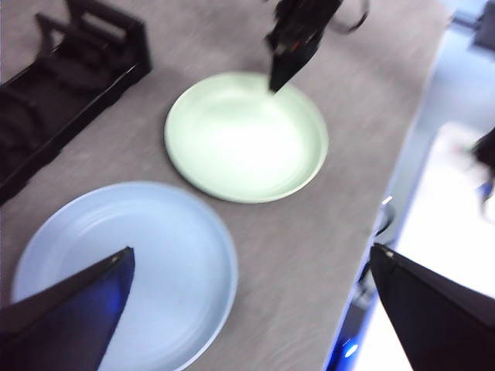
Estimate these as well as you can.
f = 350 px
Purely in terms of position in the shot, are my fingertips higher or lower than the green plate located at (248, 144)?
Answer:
Lower
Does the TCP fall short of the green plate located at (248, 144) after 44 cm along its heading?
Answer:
No
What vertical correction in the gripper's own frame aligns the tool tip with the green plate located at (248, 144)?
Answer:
Down 3.8 cm
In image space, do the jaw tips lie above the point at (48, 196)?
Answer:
No
